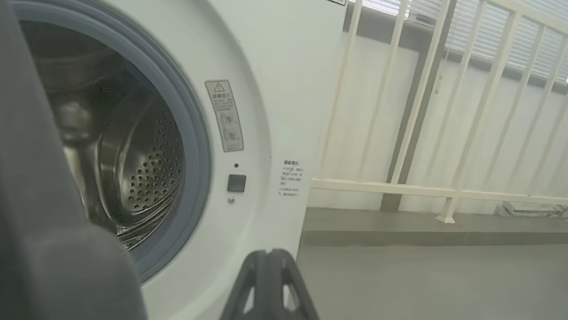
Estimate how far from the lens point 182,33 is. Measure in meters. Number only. 0.41
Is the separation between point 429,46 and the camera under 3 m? yes
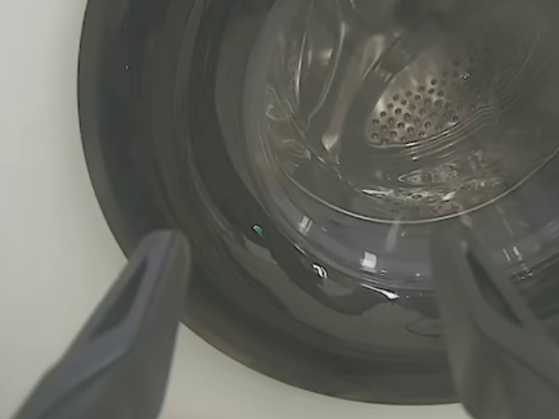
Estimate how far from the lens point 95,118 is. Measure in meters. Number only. 0.38
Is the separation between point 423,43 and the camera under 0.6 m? yes
